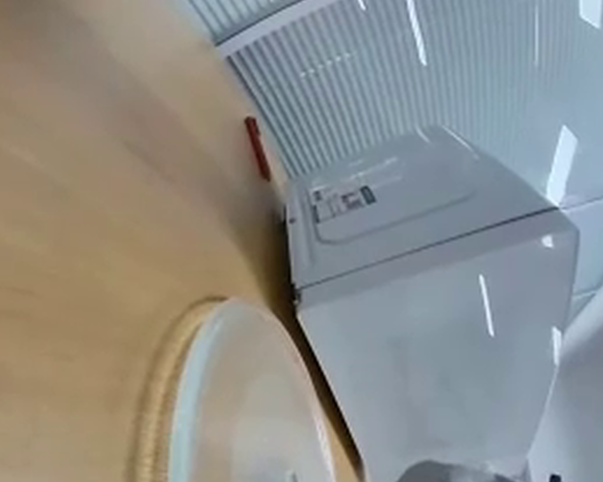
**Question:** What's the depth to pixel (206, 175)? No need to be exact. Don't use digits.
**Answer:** Eleven inches

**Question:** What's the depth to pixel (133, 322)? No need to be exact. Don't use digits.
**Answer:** Five inches

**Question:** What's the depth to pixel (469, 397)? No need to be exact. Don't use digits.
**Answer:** Fourteen inches

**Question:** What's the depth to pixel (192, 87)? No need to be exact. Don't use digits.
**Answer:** Fourteen inches

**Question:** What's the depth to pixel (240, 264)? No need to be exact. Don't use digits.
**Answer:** Eleven inches

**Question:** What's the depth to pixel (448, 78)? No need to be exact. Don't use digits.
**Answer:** Thirty-eight inches

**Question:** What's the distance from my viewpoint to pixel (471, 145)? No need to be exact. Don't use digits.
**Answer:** Seventeen inches

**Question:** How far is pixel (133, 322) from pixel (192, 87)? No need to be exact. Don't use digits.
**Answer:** Twelve inches

